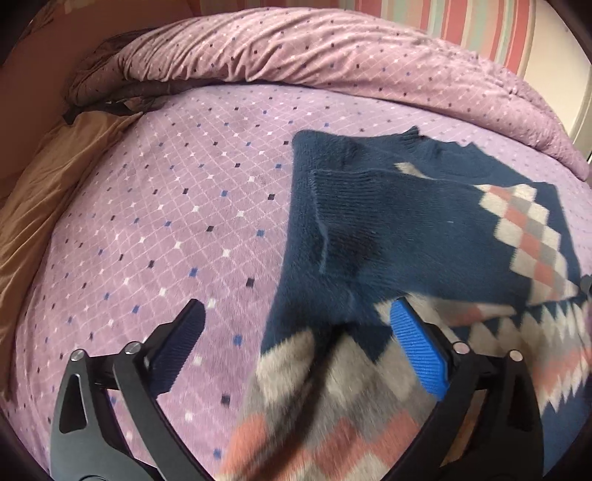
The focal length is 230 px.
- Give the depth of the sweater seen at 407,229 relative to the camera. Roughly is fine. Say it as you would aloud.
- seven inches
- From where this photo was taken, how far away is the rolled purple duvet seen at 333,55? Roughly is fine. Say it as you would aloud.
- thirteen inches
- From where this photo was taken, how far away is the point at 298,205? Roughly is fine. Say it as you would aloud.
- eight inches
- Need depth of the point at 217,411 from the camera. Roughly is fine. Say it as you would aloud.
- five inches
